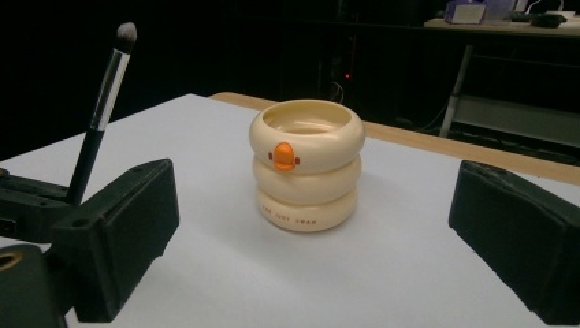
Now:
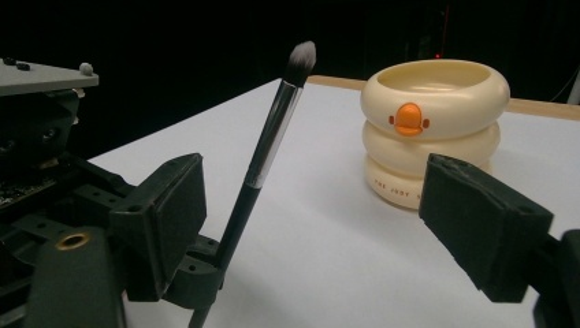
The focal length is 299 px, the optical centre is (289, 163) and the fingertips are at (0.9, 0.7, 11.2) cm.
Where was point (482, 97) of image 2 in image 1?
[344, 138]
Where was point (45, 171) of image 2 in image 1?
out of view
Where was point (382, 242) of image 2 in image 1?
[265, 263]
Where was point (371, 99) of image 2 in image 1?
[256, 135]
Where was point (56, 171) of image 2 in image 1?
out of view
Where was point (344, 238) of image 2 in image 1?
[231, 261]
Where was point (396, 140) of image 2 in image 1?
[277, 172]
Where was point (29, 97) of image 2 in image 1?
out of view
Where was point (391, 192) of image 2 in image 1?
[275, 216]
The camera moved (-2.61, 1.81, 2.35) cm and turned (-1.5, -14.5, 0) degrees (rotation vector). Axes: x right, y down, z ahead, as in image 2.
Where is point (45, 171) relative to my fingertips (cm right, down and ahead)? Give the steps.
Match in image 1: out of view, so can't triangulate
Depth by eye ≈ 15.6 cm
Right of the camera ≈ -12.9 cm
Down from the camera ≈ 0.4 cm
From the fingertips = (right, down, depth) − fingertips = (-12.9, 0.4, 15.6) − (0.9, 0.7, 11.2) = (-13.8, -0.3, 4.4) cm
Is that point where the fingertips would close? no
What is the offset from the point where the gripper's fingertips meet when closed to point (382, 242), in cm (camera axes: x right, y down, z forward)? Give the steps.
Match in image 1: (265, 263)
Lens distortion: small
Corrected for the turn = (265, 263) rotated by (1.5, 14.5, 0) degrees = (341, 255)
Shift in x = 341 − 382 = -41 px
Pixels from centre = 341 − 289 = 52 px
Depth = (focal length × move right − pixels from centre × move ahead) ÷ shift = (299 × (-2.61) − 52 × 2.35) ÷ (-41) = (-780.39 − 122.2) ÷ (-41) = -902.59 ÷ (-41) = 22.0 cm
Right of the camera = (x − centre x) × depth ÷ focal length = (382 − 289) × 22.0 ÷ 299 = 6.8 cm
Down from the camera = (y − centre y) × depth ÷ focal length = (242 − 163) × 22.0 ÷ 299 = 5.8 cm
From the fingertips = (right, down, depth) − fingertips = (6.8, 5.8, 22.0) − (0.9, 0.7, 11.2) = (5.9, 5.1, 10.8) cm
Is that point where the fingertips would close? no
